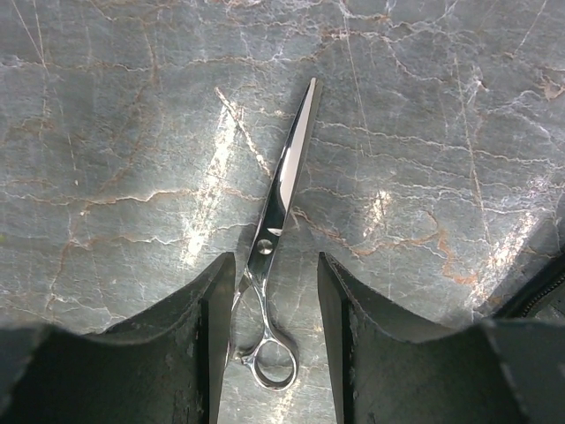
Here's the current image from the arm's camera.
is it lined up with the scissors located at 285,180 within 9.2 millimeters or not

Nope

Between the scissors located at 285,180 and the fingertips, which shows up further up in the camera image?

The scissors located at 285,180

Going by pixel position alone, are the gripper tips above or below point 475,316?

Above

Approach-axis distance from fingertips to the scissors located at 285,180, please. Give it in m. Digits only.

0.026

